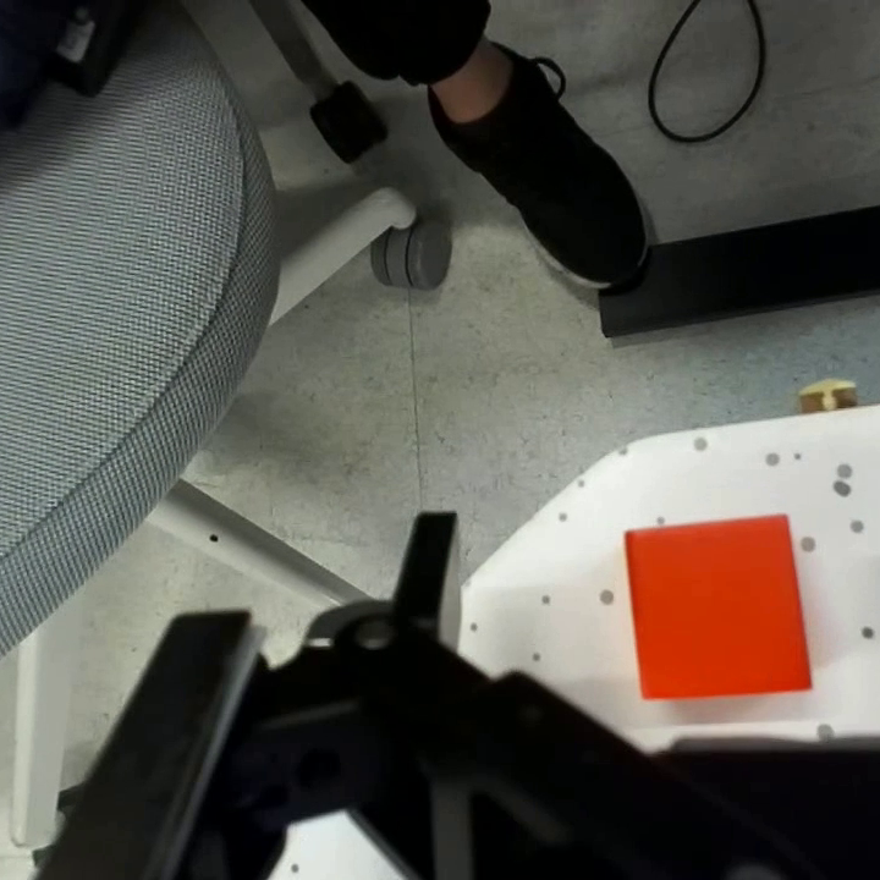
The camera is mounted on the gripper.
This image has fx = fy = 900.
1. For my depth test, please say which of the orange block and the chair is the farther object.
chair
2. Before I pick it up, is the orange block wider than 1.3 centimeters?
yes
